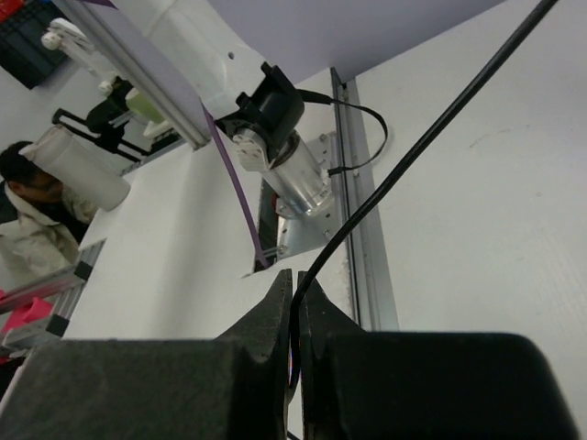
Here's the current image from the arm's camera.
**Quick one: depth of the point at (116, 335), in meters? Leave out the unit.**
0.514

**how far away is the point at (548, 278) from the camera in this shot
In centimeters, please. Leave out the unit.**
27.6

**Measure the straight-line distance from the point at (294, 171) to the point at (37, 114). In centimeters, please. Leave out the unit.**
258.5

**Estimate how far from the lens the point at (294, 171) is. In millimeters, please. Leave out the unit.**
419

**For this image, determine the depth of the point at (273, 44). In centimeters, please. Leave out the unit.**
62.0

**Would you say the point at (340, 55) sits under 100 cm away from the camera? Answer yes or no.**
yes

